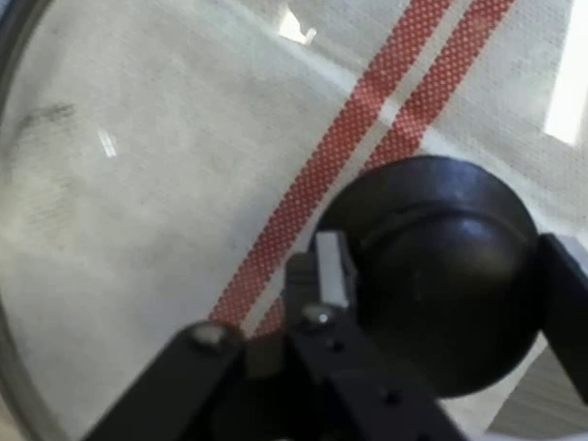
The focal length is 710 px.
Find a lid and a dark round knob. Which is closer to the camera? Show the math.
Lid: pixel (155, 133), depth ~ 20.0 cm
Dark round knob: pixel (451, 326), depth ~ 15.6 cm
Comparison: 15.6 < 20.0
Closer: dark round knob
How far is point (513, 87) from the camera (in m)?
0.20
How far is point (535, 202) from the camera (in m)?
0.21
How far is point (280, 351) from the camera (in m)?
0.12
